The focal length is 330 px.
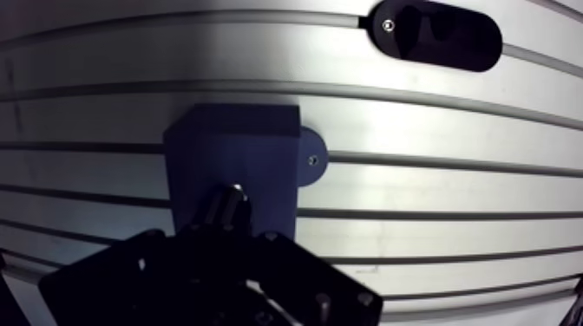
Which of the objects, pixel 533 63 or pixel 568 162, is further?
pixel 568 162

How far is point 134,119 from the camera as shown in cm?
23.7

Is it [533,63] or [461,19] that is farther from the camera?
[533,63]

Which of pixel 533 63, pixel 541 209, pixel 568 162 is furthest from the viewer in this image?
pixel 541 209

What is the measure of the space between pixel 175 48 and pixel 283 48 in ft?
0.251

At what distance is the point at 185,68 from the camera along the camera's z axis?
8.70 inches

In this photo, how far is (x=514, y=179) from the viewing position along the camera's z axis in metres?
0.251

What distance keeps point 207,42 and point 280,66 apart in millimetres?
54

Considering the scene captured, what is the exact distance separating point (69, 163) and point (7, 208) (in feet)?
0.455

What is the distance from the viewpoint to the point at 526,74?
212 millimetres

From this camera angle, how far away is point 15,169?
0.850 feet

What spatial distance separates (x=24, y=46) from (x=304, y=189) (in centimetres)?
27.8

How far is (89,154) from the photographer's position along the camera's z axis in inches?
9.89

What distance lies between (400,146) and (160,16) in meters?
0.202

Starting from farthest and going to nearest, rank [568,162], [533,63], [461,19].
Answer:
[568,162] → [533,63] → [461,19]

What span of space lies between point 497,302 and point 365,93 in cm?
30.3

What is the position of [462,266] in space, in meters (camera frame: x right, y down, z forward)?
(0.177, 0.096, 0.293)

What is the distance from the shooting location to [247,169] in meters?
0.176

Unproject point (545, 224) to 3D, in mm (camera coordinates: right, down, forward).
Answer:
(273, 56, 272)

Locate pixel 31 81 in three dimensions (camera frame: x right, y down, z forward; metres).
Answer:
(-0.226, -0.080, 0.221)

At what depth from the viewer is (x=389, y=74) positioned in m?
0.220

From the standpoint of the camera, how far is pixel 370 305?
9.4 cm

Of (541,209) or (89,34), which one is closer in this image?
(89,34)
